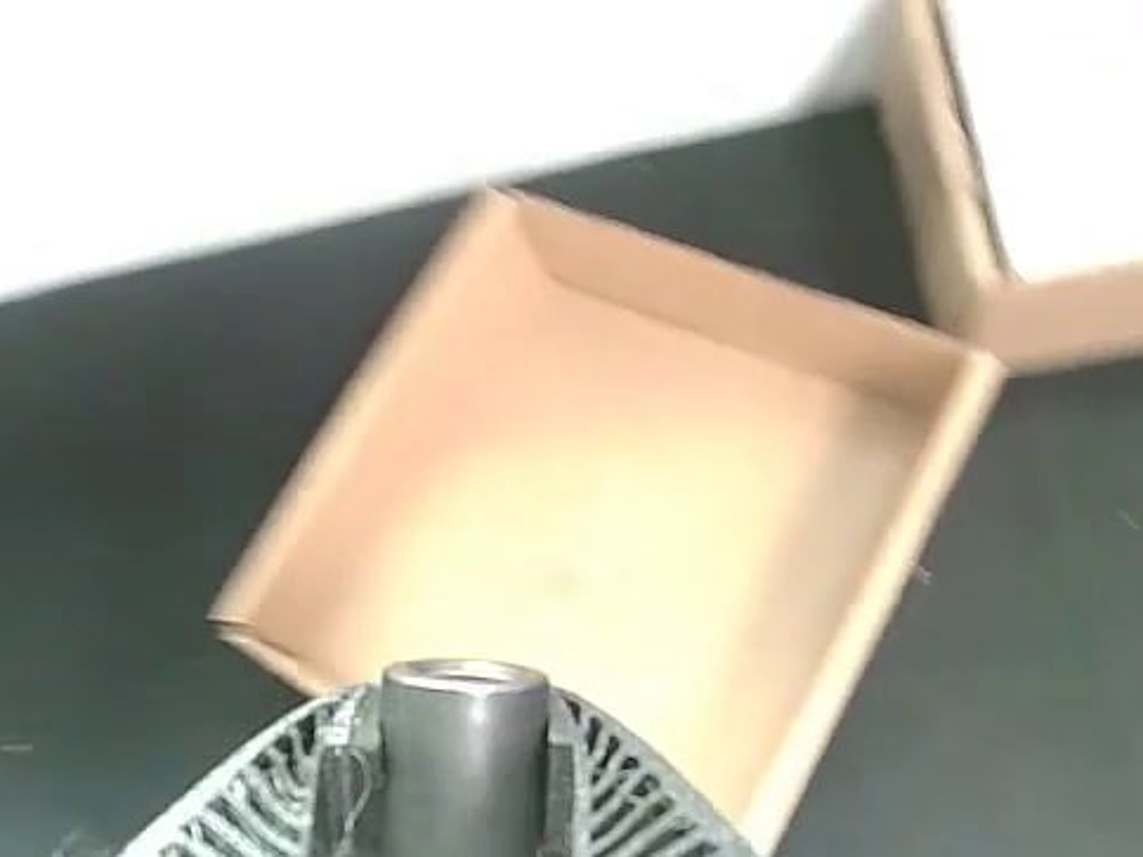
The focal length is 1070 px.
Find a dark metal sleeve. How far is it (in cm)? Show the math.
Position in the image: (456, 836)
Edges: (383, 838), (544, 838)
Apparent size = 544 - 383 = 161 px
Physical size ≈ 1.9 cm
Depth = focal length * physical size / apparent size = 1070 * 1.9 / 161 = 12.6 cm
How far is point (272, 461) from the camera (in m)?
0.367
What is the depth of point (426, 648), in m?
0.322
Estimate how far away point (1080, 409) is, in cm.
29.7
